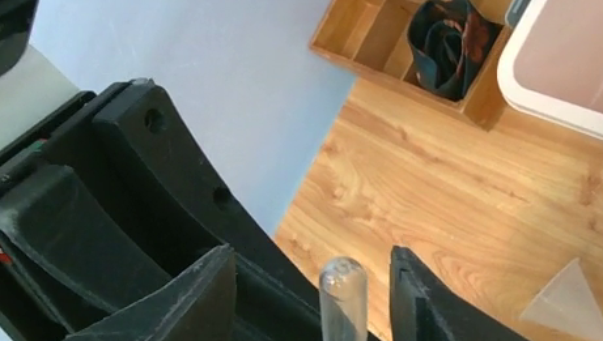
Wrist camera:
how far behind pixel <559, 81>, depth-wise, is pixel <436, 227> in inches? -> 5.8 inches.
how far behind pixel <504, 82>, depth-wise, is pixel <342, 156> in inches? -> 12.0 inches.
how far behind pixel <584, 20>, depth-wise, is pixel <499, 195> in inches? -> 4.6 inches.
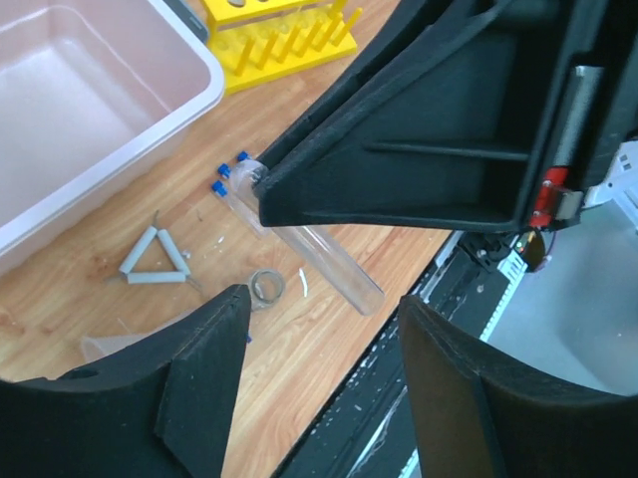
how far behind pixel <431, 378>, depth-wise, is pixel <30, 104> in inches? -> 13.2 inches.
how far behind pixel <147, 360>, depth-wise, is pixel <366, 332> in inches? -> 17.4 inches.
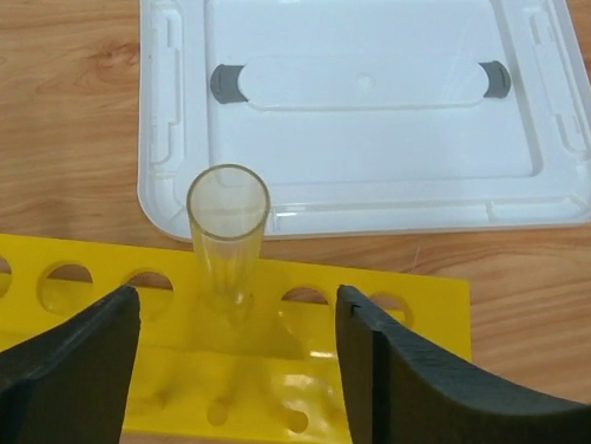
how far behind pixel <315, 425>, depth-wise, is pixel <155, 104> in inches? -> 2.1 inches.
